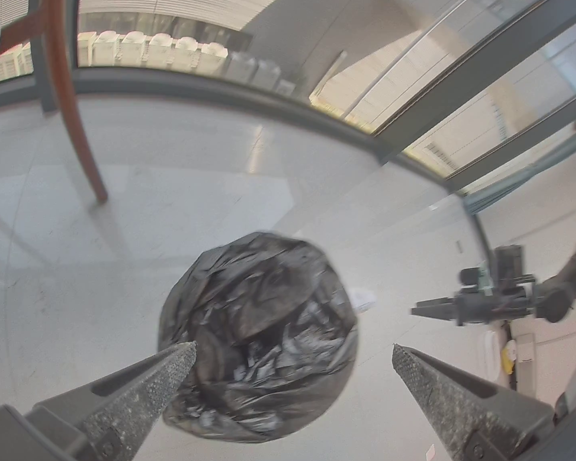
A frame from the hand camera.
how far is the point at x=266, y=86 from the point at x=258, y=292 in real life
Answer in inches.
Around 32.4 inches, point to point.
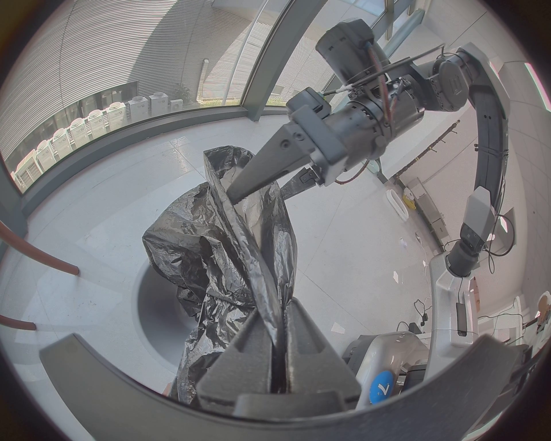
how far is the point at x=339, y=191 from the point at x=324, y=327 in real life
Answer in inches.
Around 34.3 inches, point to point.
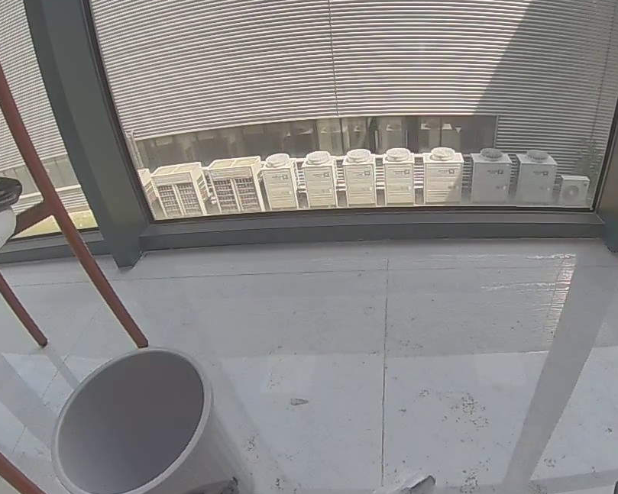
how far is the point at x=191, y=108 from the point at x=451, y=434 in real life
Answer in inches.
Around 41.3 inches, point to point.
